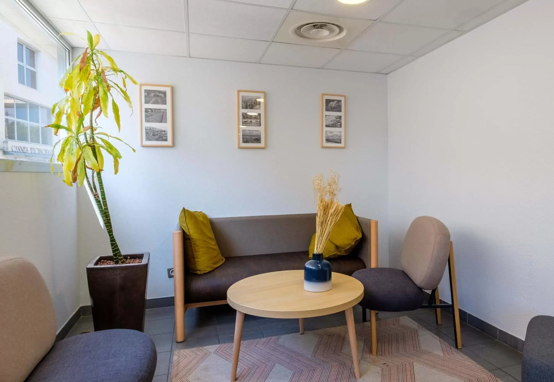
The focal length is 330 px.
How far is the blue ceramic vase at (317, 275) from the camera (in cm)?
208.6
